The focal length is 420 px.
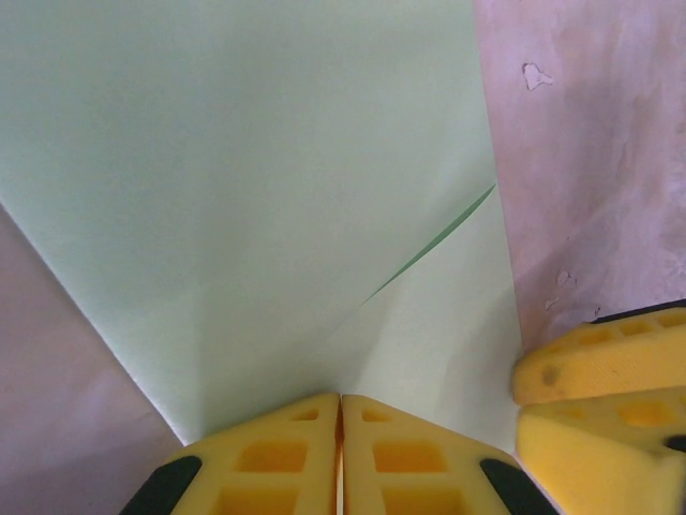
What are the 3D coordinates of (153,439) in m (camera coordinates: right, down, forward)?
(-0.030, 0.030, 0.070)

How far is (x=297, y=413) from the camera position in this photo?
8.1 centimetres

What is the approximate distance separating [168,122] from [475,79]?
0.245 feet

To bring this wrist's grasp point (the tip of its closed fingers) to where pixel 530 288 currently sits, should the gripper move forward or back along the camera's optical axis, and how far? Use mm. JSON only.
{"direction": "forward", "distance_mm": 45}

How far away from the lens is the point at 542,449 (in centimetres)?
10.7

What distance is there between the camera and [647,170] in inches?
7.24

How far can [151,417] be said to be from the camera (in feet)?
0.23

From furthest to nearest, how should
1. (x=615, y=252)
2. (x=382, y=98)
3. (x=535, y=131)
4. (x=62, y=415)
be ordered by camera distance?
(x=615, y=252)
(x=535, y=131)
(x=382, y=98)
(x=62, y=415)

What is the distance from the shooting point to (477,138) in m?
0.11

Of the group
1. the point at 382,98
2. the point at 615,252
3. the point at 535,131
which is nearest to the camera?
the point at 382,98

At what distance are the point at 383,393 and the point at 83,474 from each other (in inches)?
2.53

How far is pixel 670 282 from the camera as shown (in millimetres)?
242

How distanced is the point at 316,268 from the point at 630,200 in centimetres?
16.4

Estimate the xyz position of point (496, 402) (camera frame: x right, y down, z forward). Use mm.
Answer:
(54, 48, 141)

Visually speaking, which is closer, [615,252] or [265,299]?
[265,299]

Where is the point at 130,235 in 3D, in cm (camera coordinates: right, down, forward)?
(-3.0, -0.4, 6.2)

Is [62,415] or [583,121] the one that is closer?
[62,415]

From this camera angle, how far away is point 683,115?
7.78 inches

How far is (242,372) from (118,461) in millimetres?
24

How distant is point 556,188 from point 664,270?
0.14 metres

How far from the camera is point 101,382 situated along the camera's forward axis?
0.06 metres

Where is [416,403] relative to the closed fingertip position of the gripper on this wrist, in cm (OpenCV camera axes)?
(2.1, 0.4, 1.9)

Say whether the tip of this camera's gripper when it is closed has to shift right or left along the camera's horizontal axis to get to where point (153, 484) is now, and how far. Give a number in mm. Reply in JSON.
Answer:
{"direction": "left", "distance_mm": 26}

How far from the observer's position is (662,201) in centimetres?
20.4

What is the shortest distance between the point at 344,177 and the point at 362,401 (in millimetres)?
45

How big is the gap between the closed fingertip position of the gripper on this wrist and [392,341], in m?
0.02

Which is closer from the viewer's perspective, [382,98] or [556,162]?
[382,98]
